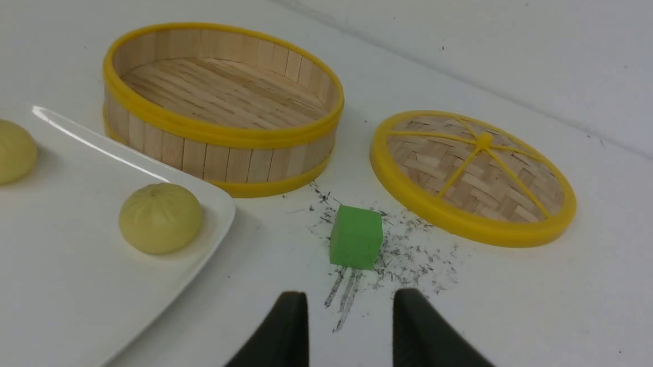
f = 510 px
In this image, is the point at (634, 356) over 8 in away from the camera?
yes

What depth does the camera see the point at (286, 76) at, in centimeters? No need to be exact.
58

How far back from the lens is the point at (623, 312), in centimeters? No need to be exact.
43

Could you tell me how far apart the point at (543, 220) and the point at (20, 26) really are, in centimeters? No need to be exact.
61

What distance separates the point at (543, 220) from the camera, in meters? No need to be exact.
0.48

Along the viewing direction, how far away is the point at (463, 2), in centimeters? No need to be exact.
73

